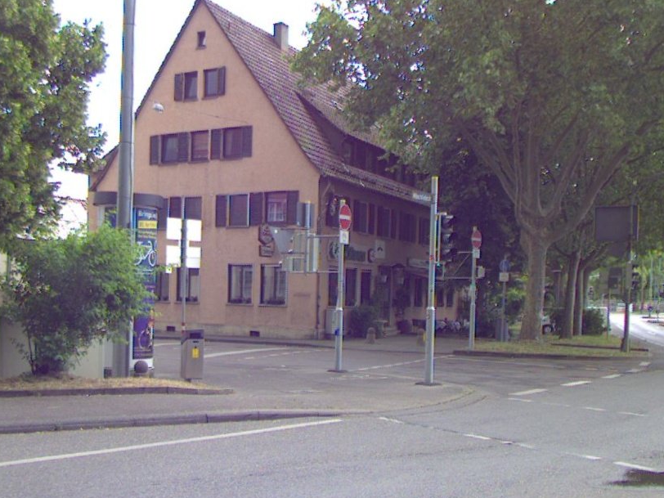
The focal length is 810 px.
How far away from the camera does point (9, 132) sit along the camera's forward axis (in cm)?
978

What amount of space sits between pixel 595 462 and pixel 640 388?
866 cm

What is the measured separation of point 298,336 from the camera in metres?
30.4

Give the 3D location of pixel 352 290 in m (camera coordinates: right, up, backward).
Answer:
(0.84, -1.80, -36.42)

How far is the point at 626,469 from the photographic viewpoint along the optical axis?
789cm

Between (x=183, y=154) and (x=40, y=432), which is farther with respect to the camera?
(x=183, y=154)

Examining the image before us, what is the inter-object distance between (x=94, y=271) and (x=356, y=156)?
91.3 feet

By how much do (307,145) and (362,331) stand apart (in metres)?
7.90

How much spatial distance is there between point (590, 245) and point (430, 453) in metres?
41.1

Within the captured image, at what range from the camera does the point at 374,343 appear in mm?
28659

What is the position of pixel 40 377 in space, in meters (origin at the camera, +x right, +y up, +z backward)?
(-4.21, -1.77, -11.11)

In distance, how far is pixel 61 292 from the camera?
12191 mm

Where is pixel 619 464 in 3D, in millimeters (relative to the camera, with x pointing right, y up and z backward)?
(2827, -2082, -8348)

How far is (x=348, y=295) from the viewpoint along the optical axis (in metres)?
35.9

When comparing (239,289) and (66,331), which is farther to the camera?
(239,289)

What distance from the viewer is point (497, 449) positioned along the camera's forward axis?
29.0 feet

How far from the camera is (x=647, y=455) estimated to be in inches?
351

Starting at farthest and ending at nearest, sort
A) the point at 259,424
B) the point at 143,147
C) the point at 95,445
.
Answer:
the point at 143,147
the point at 259,424
the point at 95,445

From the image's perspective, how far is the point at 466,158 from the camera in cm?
3762

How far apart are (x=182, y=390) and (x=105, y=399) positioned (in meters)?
1.57

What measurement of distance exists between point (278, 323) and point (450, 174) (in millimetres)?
11067

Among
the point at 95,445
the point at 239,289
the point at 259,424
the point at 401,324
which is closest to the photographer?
the point at 95,445

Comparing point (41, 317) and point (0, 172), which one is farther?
point (41, 317)
